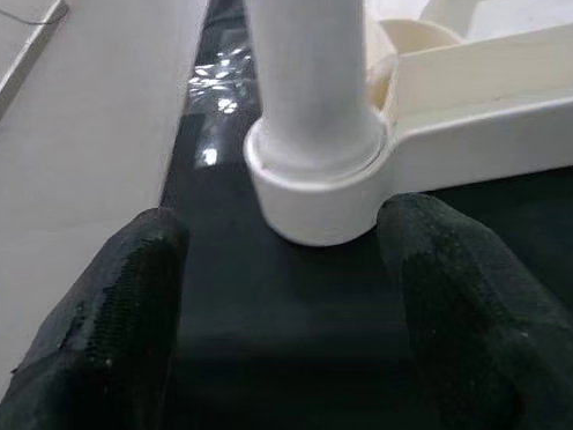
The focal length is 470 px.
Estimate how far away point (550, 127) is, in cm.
17.7
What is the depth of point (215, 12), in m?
0.381
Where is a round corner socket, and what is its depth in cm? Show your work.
Location: (326, 212)
Opposite edges: (253, 181), (392, 185)
Apparent size = sqrt((392 - 253)^2 + (185 - 181)^2) = 139 px
Physical size ≈ 5.4 cm
Depth = focal length * physical size / apparent size = 470 * 5.4 / 139 = 18.3 cm
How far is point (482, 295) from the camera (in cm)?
6.4
